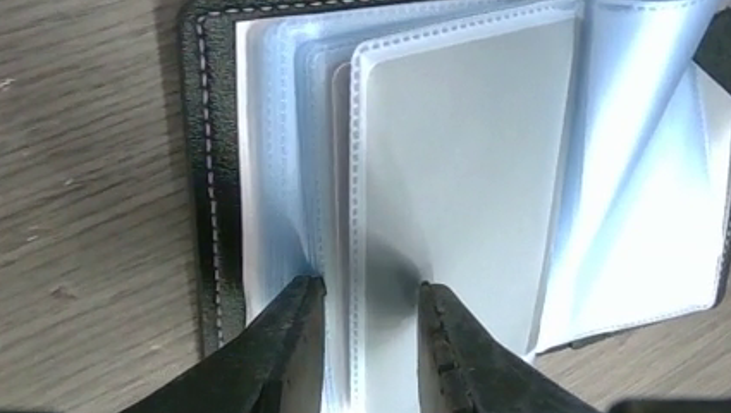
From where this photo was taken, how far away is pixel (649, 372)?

0.245 m

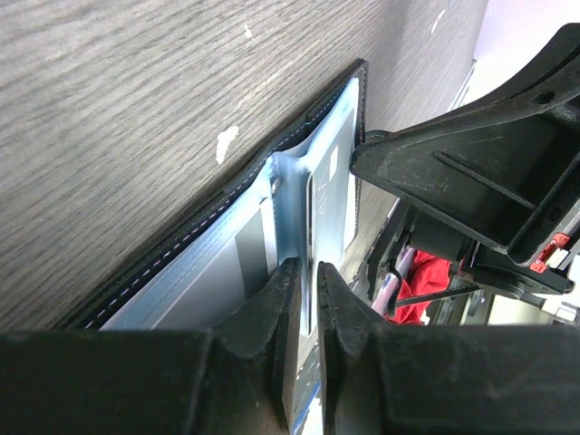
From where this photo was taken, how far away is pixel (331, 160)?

0.141 m

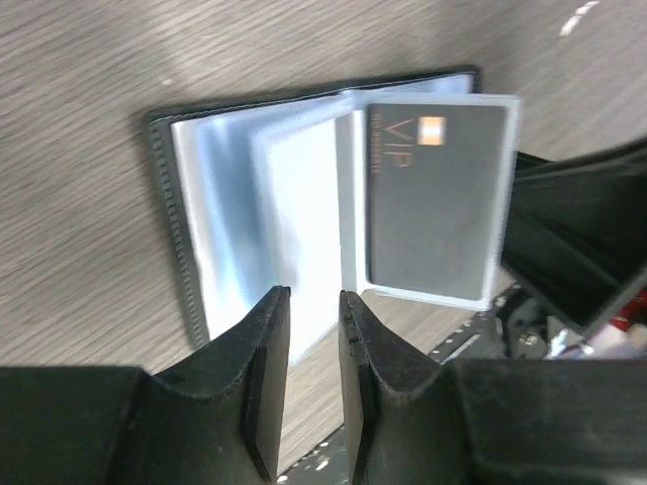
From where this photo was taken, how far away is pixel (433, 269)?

0.196 m

